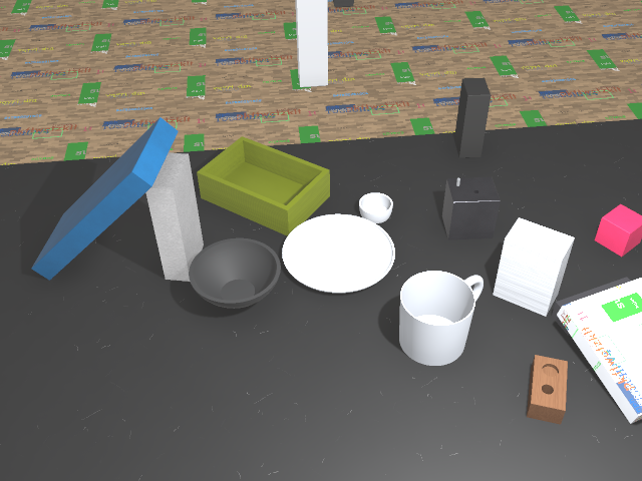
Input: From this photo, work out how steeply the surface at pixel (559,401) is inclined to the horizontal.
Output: About 0°.
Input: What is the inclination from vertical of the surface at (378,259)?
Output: About 89°.
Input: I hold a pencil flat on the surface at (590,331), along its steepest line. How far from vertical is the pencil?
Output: About 78°.
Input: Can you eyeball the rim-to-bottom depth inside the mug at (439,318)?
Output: About 7.2cm.
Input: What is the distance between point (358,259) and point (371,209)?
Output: About 10.2cm.
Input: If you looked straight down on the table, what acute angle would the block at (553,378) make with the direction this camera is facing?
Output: About 16°.
